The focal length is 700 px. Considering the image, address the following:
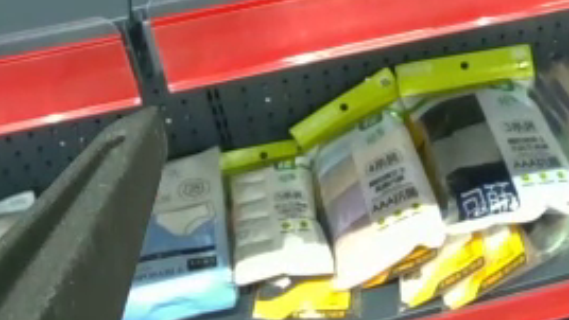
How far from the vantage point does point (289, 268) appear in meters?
0.713

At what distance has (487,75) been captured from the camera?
2.420 feet

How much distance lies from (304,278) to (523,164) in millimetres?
248

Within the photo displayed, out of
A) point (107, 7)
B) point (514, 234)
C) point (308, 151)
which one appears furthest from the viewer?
point (308, 151)

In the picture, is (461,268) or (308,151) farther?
(308,151)

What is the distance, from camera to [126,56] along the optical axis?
1.276ft

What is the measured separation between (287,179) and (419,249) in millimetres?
178

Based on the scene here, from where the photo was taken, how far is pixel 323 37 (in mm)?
386

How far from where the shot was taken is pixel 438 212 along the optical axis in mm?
666

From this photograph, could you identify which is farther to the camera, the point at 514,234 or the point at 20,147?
the point at 20,147

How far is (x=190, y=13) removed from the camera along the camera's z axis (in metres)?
0.381

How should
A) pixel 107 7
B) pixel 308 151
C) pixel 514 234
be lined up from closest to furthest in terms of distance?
pixel 107 7, pixel 514 234, pixel 308 151

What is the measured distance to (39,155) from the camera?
835mm

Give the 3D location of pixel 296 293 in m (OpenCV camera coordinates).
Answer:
(0.012, 0.136, 0.718)

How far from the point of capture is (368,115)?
77.7 cm

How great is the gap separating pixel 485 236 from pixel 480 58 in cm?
20.8

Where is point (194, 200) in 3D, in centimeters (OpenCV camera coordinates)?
(-9.5, 4.3, 76.9)

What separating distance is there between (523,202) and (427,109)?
15.5cm

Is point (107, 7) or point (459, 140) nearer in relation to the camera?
point (107, 7)

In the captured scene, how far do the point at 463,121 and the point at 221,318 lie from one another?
317 millimetres

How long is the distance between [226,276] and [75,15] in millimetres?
378

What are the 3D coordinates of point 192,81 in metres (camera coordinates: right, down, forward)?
(-0.049, -0.042, 0.391)

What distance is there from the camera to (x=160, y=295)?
715 millimetres
